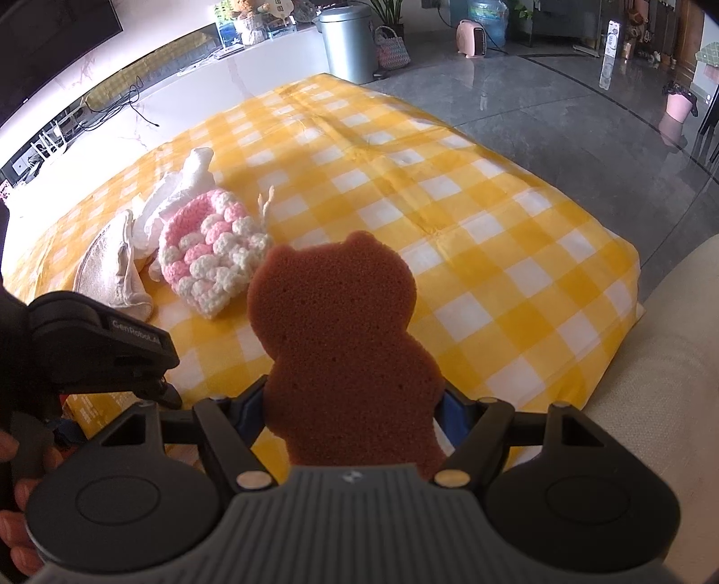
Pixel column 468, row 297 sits 0.22 metres from the camera.
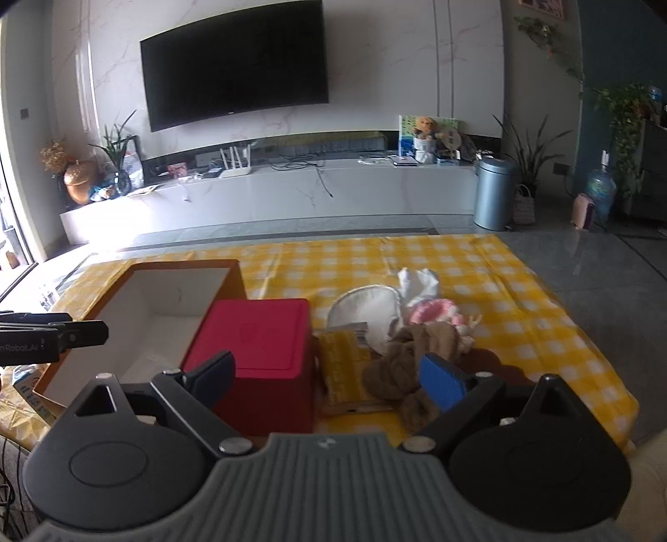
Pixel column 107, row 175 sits 1.95 metres from the camera.
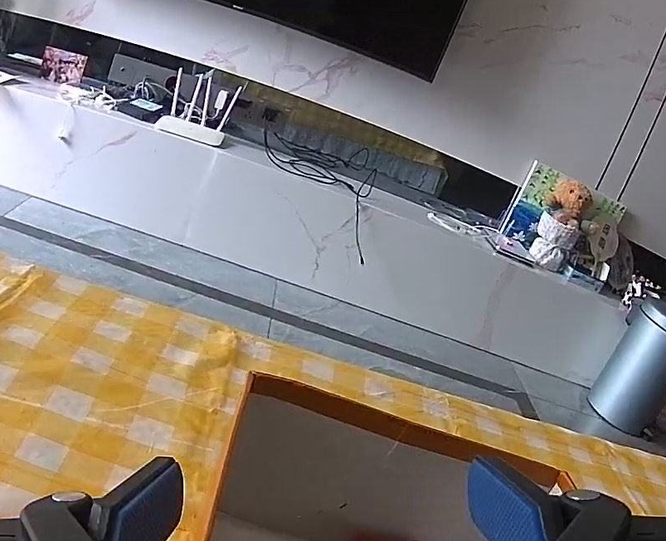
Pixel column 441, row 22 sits 1.66 metres from the camera.
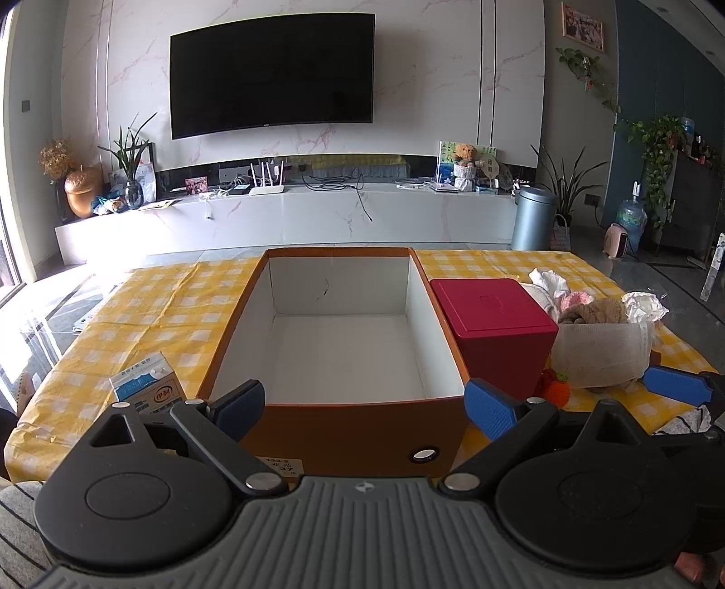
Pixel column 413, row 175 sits 2.04 metres from the camera.
